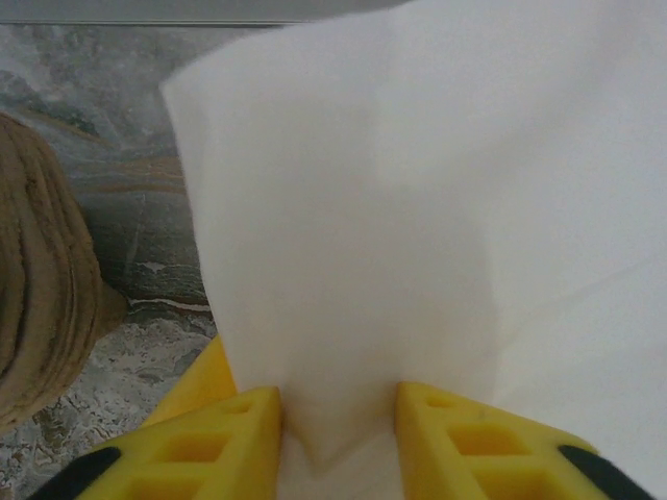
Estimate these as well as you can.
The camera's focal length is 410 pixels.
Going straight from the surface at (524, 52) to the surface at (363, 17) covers 0.04 m.
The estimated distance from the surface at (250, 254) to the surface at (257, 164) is 0.02 m.
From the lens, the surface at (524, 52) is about 0.09 m away.
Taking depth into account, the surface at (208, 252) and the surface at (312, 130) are 0.03 m apart.
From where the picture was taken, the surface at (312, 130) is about 0.08 m away.
